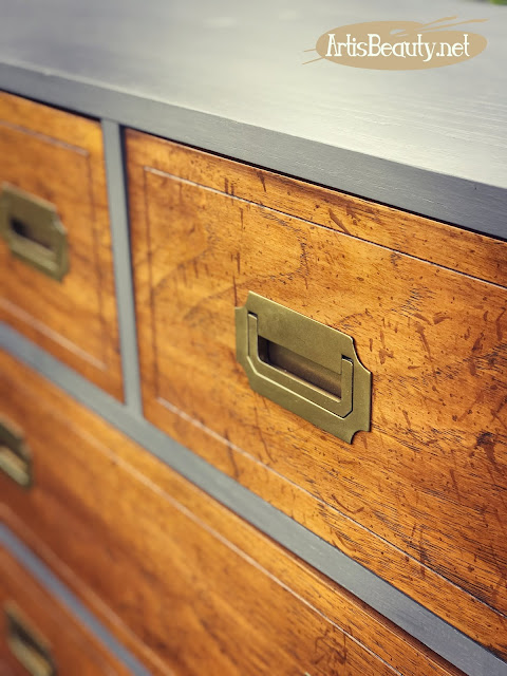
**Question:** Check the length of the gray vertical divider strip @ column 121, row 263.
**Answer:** It measures roughly 18.5 cm.

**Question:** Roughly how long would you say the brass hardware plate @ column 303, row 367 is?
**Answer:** About 9.5 cm.

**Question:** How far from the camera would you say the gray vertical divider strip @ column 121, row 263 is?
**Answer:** 67.9 cm, roughly.

